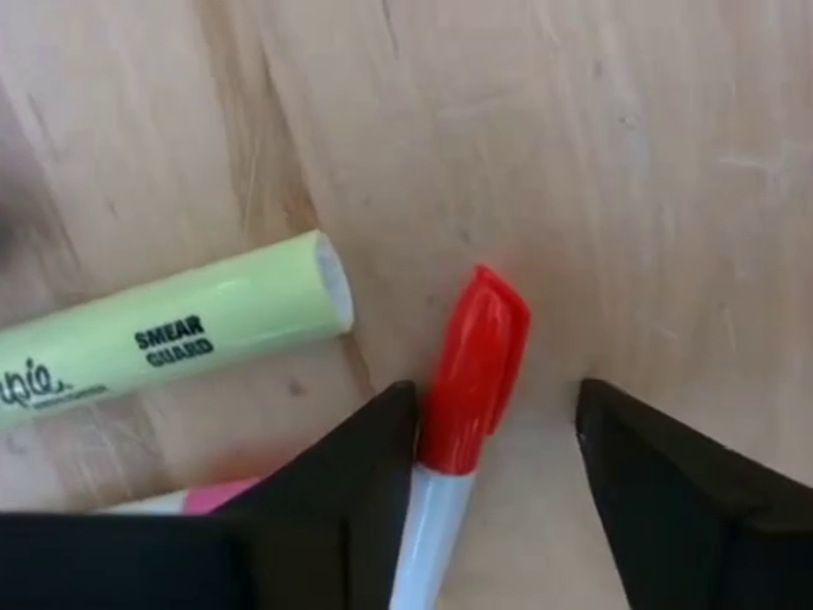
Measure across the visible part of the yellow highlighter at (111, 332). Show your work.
True size ≈ 1.4 cm
Edge pixels: (102, 299), (128, 392)
Apparent size = sqrt((128 - 102)^2 + (392 - 299)^2) = 97 px
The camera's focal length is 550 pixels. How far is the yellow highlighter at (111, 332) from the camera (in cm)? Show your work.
Depth = focal length * true size / apparent size = 550 * 1.4 / 97 = 7.9 cm
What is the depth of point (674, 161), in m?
0.075
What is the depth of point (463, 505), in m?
0.089
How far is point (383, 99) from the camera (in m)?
0.075
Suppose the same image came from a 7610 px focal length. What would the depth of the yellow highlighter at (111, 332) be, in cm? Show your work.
Depth = focal length * true size / apparent size = 7610 * 1.4 / 97 = 109.8 cm
